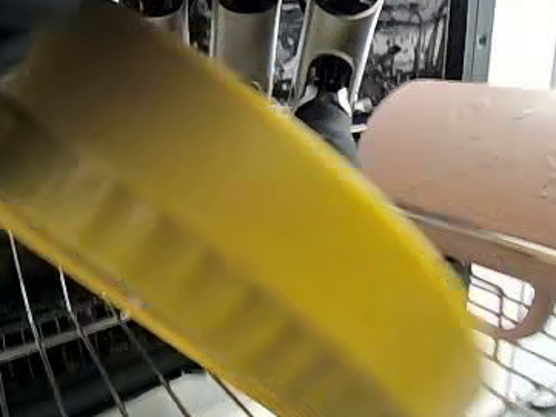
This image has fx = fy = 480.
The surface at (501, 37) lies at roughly 45.9 cm from the camera.
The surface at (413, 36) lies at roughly 39.3 cm from the camera.
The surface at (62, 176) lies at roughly 9.5 cm from the camera.
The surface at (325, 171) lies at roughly 11.0 cm from the camera.
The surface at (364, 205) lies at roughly 11.4 cm from the camera.
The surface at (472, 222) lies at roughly 24.7 cm from the camera.
